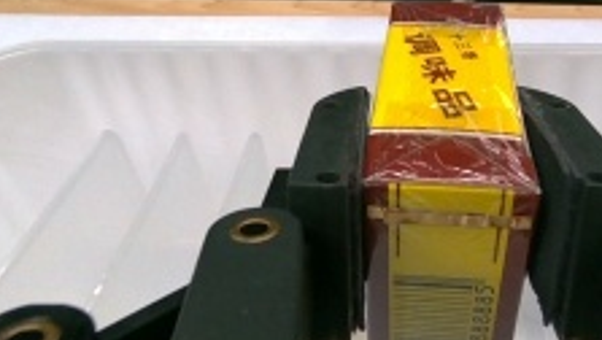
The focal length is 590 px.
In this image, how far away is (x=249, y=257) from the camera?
0.07m

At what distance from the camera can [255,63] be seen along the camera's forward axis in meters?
0.19

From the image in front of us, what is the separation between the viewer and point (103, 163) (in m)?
0.21

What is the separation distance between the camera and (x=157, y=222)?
204mm

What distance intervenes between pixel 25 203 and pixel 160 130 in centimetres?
5.5

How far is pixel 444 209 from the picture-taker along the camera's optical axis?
0.08m

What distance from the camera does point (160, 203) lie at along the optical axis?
0.20 metres

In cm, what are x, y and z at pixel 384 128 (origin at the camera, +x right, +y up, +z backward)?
(1.2, 0.6, -8.5)

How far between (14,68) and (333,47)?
106 millimetres

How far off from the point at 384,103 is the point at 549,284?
0.04 m

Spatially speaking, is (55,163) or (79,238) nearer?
(79,238)

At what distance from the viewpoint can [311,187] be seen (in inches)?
2.95

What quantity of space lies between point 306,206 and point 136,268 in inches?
6.11

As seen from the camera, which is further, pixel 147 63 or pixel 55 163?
pixel 55 163

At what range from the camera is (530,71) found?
0.17 m

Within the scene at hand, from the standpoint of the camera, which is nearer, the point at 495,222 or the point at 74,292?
the point at 495,222

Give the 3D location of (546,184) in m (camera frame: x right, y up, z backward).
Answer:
(0.034, -0.002, -0.079)
